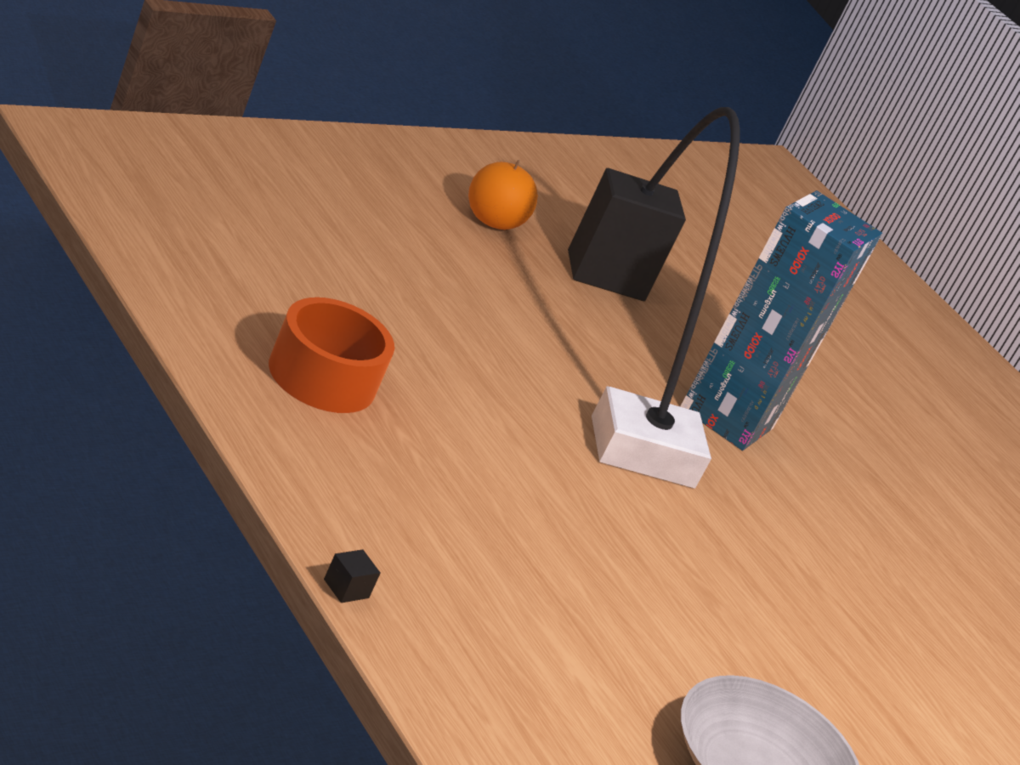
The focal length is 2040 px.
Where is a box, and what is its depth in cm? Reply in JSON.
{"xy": [780, 318], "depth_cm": 177.9}
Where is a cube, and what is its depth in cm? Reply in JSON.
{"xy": [352, 575], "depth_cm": 144.4}
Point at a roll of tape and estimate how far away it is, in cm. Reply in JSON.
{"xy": [324, 370], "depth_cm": 162.0}
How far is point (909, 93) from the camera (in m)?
2.30
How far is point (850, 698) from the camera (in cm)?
159.7
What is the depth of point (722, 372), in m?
1.82
